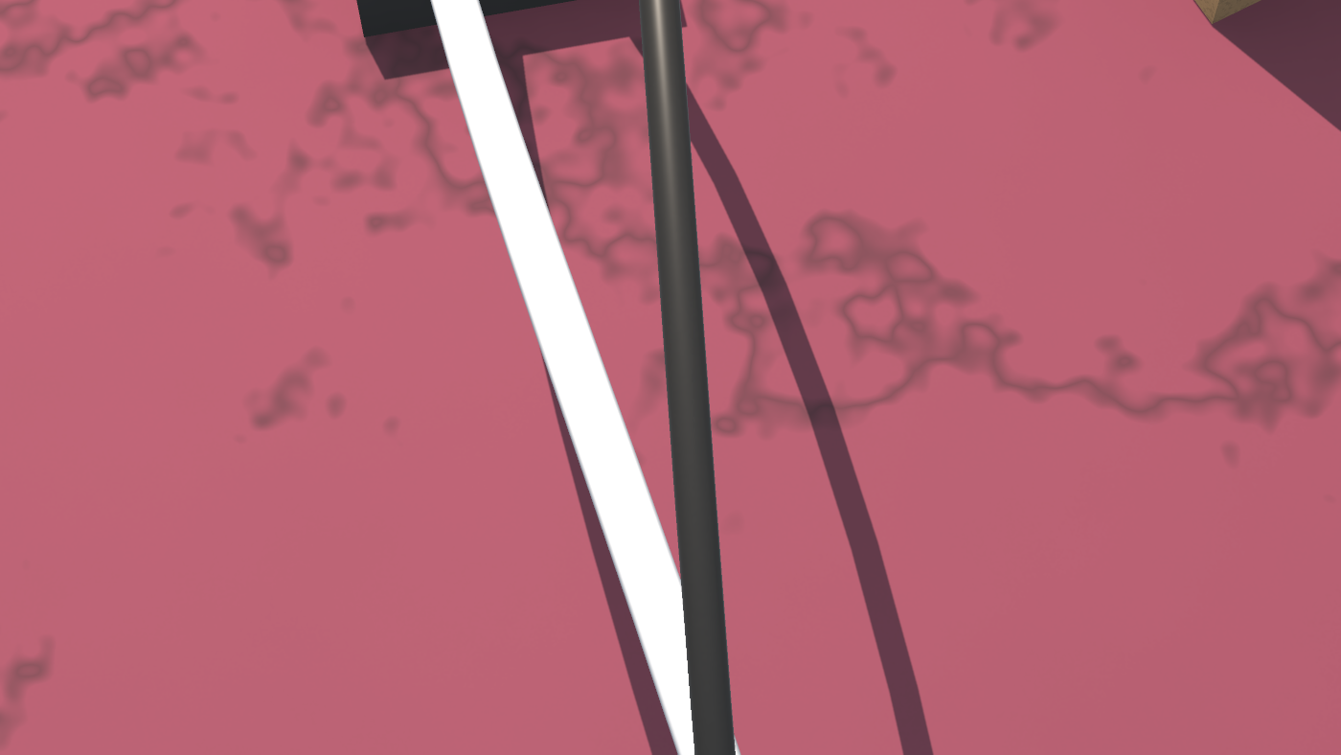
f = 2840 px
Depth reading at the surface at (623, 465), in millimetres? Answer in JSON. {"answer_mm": 400}
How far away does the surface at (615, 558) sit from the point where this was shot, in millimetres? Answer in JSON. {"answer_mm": 395}
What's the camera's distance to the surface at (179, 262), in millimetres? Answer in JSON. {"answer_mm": 620}
